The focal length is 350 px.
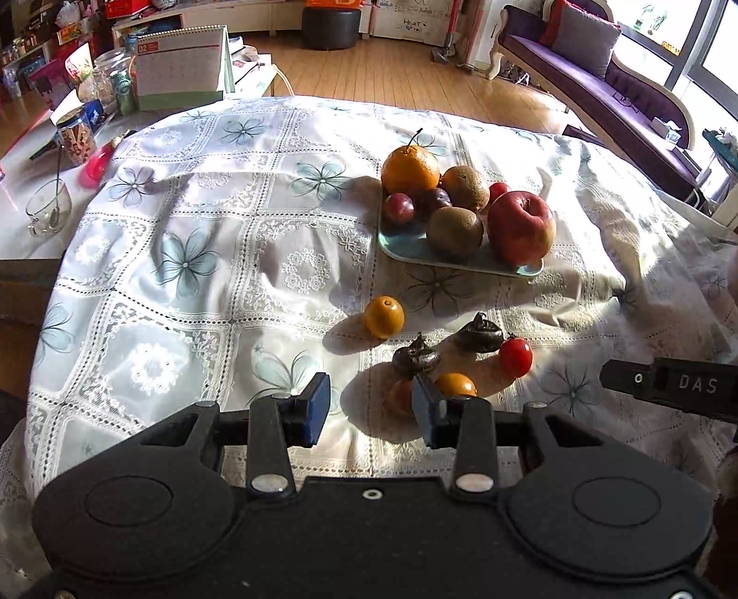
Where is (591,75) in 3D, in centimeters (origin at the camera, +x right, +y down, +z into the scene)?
(121.7, -123.8, 132.4)

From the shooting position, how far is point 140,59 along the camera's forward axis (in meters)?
0.564

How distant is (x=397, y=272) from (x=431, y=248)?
1.83 inches

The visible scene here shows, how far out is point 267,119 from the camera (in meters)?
0.482

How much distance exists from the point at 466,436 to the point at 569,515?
1.37 inches

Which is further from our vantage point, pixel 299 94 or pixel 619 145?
pixel 299 94

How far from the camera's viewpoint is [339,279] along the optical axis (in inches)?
13.94

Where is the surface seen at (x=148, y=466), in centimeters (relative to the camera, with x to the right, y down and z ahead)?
(-4.7, 3.6, 5.7)

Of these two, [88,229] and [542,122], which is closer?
[88,229]

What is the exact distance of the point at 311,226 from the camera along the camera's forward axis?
35.6 cm

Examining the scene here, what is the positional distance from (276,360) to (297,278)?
0.305 ft

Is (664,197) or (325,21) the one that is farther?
(325,21)

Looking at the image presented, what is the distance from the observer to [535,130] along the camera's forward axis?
1587mm

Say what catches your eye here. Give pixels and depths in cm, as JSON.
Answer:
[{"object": "desk", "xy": [193, 294], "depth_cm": 32.3}, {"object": "cherry tomato", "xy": [516, 357], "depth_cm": 30.2}]

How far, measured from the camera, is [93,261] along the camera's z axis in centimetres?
29.5

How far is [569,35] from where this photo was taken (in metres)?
1.336

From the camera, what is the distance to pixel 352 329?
1.088ft

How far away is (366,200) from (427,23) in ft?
8.638
